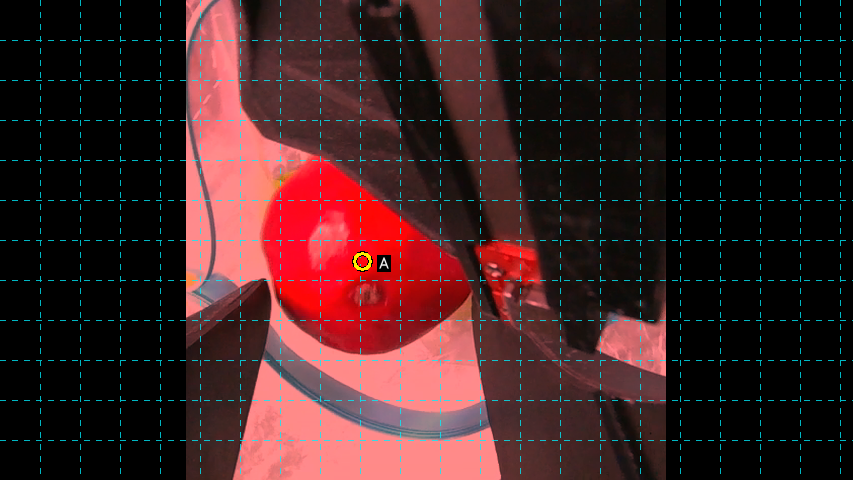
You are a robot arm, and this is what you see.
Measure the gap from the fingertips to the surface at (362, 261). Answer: Approx. 2.6 centimeters
